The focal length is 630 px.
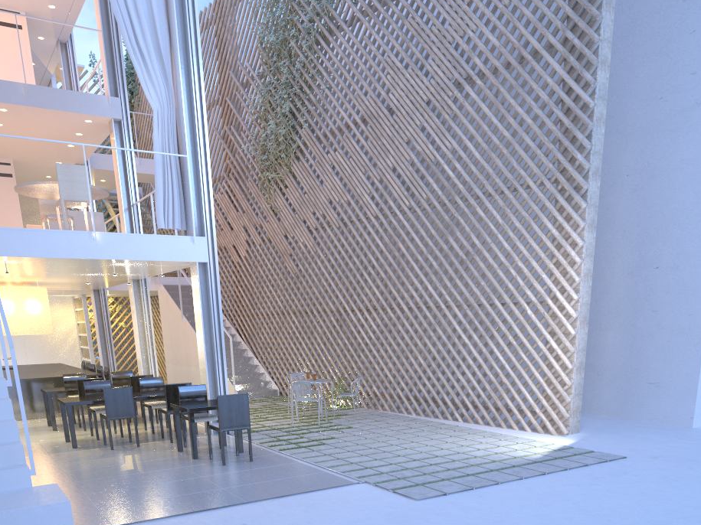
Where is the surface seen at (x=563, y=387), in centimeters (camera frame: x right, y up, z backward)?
(150, -83, -444)

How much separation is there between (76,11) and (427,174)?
13.5ft

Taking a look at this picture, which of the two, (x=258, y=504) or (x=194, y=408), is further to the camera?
(x=194, y=408)

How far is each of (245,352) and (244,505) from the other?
16.5 feet

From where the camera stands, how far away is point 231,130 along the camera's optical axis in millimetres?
8135

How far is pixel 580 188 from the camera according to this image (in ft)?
15.0

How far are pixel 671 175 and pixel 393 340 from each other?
238 cm

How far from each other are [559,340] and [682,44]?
2.12 metres

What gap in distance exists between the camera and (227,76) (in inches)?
323

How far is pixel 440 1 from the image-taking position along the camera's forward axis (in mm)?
5556

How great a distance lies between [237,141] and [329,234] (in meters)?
2.09

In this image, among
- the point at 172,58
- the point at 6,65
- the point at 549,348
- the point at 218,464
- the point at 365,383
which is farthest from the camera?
the point at 6,65

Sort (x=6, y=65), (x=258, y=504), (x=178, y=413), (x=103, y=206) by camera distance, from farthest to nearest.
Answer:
(x=103, y=206) > (x=6, y=65) > (x=178, y=413) > (x=258, y=504)

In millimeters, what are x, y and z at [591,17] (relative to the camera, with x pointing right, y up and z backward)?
(1460, 1368, -4654)

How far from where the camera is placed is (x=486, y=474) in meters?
3.22

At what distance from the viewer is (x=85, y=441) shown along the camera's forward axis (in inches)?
179

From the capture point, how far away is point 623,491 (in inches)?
112

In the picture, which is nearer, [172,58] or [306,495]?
[306,495]

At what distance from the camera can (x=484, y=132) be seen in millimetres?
5211

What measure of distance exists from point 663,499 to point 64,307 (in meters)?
8.75

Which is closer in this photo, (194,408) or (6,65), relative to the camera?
(194,408)

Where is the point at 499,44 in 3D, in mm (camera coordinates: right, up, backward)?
(1002, 1343, -5090)

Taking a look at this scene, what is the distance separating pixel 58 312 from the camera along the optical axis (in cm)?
943
